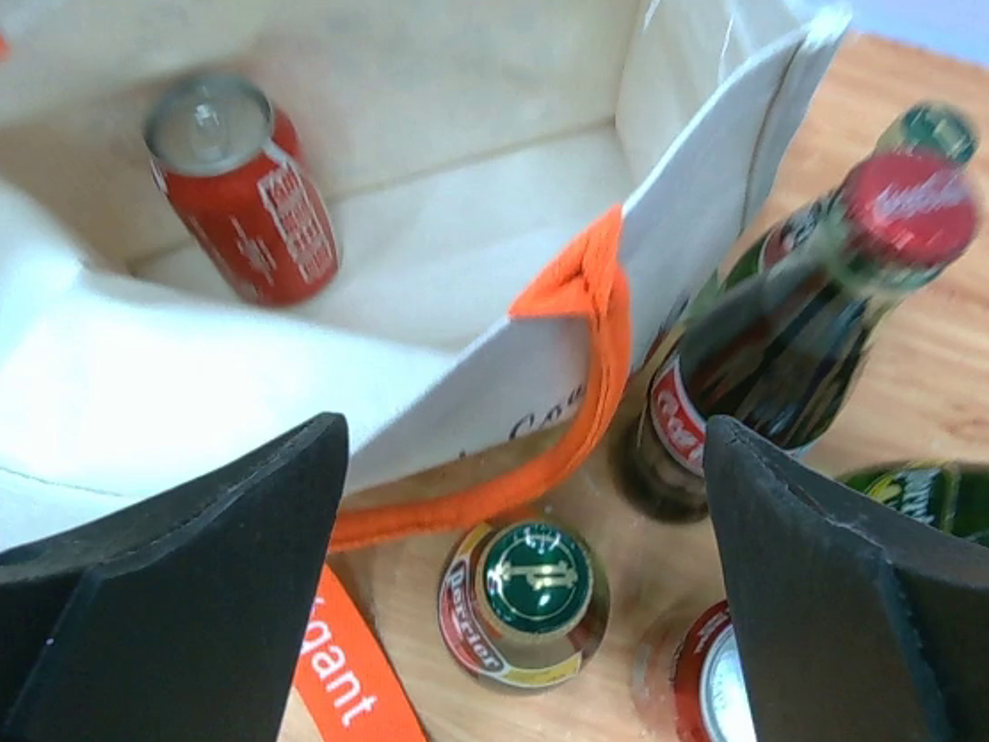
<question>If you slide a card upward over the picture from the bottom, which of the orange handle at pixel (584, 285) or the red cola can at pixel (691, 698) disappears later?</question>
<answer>the orange handle</answer>
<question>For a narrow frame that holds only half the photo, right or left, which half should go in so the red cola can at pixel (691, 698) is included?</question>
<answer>right</answer>
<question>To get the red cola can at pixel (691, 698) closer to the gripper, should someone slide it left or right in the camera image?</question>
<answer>left</answer>
